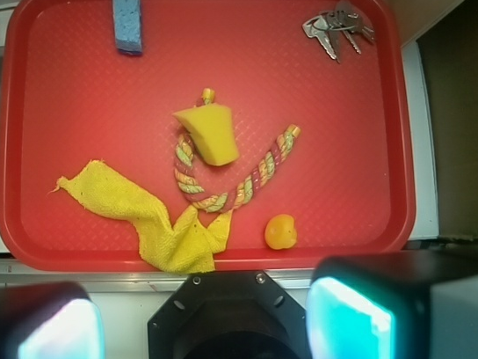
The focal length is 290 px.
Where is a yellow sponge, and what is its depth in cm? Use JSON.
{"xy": [209, 133], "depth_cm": 25.0}
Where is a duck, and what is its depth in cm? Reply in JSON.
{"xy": [281, 233], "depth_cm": 27.3}
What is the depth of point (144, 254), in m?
0.268
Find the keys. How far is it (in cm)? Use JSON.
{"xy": [336, 28], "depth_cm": 30.0}
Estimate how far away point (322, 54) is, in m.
0.301
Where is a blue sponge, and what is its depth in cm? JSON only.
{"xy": [126, 18], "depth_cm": 27.7}
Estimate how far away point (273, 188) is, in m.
0.290
